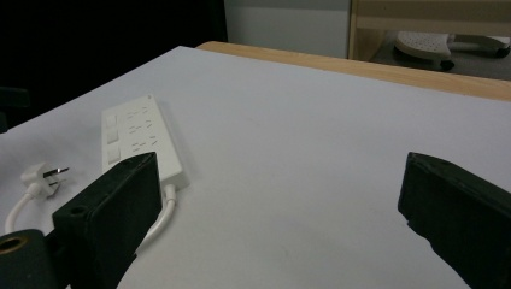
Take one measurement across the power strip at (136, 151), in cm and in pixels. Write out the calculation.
Physical size ≈ 8.3 cm
Endpoints: (103, 163), (170, 139)
Size in the image = √((170 - 103)² + (163 - 139)²) = 71 px
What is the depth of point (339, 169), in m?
0.279
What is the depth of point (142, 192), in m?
0.079
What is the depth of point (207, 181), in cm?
29.6
